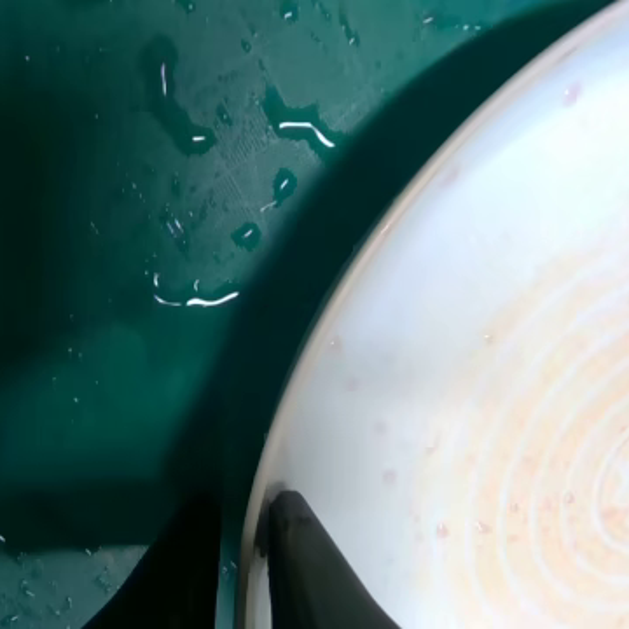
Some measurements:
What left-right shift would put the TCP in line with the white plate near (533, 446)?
Right: 2.2 in
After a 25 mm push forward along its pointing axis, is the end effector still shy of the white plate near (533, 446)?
No
